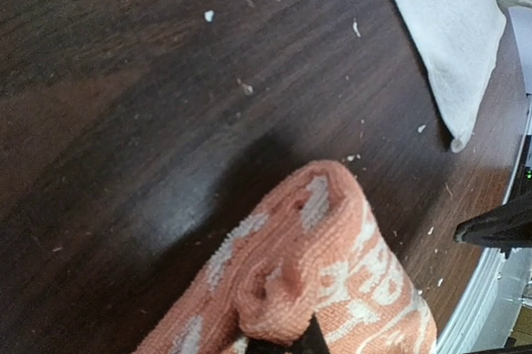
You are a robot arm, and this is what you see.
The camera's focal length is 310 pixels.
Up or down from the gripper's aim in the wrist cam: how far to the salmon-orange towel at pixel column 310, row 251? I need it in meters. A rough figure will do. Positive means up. +0.04
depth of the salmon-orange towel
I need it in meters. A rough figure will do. 0.07
